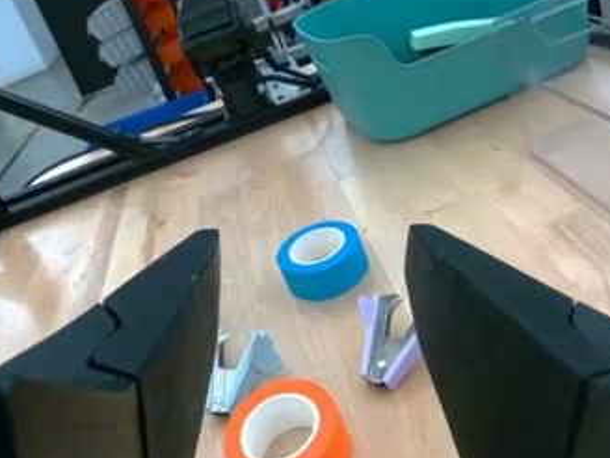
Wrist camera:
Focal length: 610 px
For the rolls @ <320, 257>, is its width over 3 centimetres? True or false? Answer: true
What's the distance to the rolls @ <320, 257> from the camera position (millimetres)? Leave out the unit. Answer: 455
